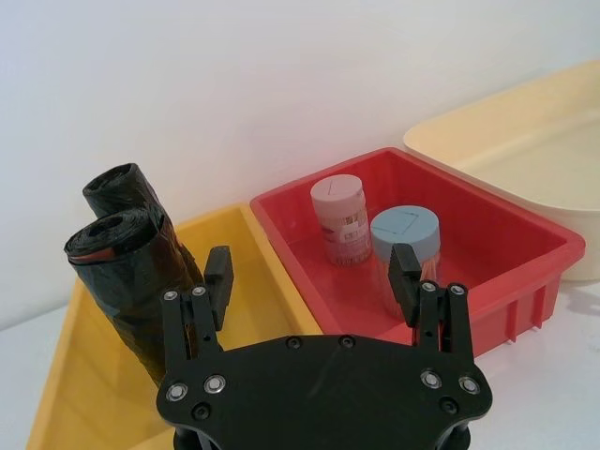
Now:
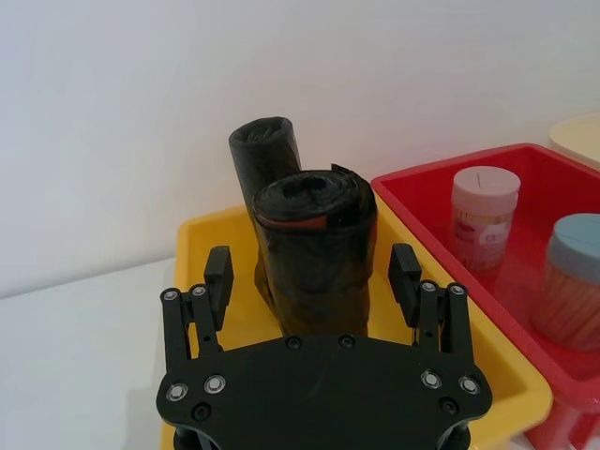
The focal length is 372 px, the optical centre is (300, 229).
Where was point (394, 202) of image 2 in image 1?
[265, 219]
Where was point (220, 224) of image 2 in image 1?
hidden
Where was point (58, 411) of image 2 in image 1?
out of view
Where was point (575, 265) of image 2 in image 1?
[384, 251]
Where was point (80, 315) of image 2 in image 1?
[3, 364]
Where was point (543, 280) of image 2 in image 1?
[377, 266]
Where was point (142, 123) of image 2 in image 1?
[37, 181]
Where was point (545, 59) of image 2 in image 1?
[396, 73]
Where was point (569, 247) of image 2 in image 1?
[377, 237]
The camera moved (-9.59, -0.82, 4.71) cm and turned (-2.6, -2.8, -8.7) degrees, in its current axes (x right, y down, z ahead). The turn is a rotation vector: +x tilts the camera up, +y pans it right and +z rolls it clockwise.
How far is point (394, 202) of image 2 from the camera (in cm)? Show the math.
Match in image 1: (265, 219)
Lens distortion: small
Without the rotation = (265, 219) rotated by (2.6, 2.8, 8.7) degrees = (286, 198)
Parallax in x = 286 − 394 = -108 px
Pixels from centre = 286 − 300 = -14 px
Depth = (focal length × move right − pixels from centre × move ahead) ÷ parallax = (372 × (-9.59) − (-14) × 4.71) ÷ (-108) = (-3567.48 − (-65.94)) ÷ (-108) = -3501.54 ÷ (-108) = 32.4 cm
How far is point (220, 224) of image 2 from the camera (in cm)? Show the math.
Match in image 1: hidden, so can't triangulate
Depth by eye ≈ 34.6 cm
